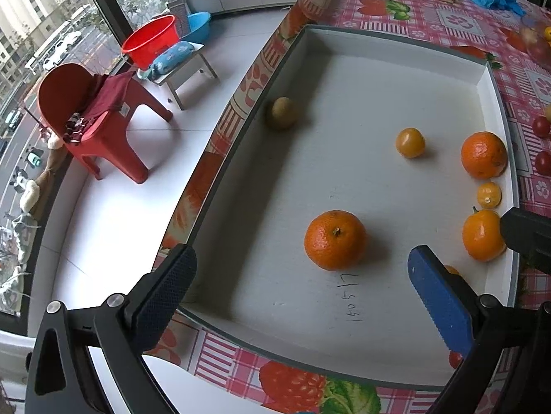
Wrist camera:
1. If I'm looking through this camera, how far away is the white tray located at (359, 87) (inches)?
9.5 inches
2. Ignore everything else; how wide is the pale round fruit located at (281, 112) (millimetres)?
27 millimetres
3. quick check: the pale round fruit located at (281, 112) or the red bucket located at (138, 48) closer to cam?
the pale round fruit
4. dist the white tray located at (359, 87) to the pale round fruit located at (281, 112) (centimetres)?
9.0 centimetres
